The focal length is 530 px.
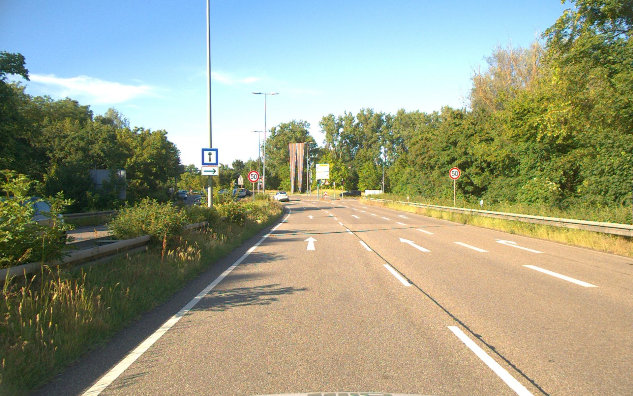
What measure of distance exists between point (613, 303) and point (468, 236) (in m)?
13.1

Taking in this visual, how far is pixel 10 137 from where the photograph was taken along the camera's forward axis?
37121 millimetres

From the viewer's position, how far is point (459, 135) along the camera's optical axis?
156 ft

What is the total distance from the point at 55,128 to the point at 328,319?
247ft

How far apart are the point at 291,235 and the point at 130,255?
12252mm

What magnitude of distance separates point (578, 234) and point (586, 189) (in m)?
8.51

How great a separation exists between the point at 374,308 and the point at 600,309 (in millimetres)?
3208

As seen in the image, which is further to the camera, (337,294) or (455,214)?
(455,214)

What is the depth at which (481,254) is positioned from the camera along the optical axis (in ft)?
47.7

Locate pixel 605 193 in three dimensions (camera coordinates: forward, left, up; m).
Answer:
(23.18, -12.34, 0.06)

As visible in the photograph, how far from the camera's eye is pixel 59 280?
20.3 feet

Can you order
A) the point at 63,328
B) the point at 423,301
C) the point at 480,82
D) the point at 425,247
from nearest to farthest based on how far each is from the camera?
the point at 63,328, the point at 423,301, the point at 425,247, the point at 480,82

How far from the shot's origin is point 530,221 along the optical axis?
21.4 m

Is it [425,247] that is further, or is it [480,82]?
[480,82]

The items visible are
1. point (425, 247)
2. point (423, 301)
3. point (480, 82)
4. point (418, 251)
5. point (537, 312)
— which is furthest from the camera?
point (480, 82)

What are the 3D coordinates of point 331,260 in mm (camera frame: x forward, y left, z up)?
(12965, -243, -1515)

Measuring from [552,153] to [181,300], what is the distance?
28268mm

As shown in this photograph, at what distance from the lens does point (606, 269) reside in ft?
39.0

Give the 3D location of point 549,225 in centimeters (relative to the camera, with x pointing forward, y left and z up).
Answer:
(1965, -839, -108)

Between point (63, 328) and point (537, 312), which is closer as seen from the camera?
point (63, 328)

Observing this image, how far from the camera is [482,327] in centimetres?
633

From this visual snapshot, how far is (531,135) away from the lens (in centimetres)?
3191

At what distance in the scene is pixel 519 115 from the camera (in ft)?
108
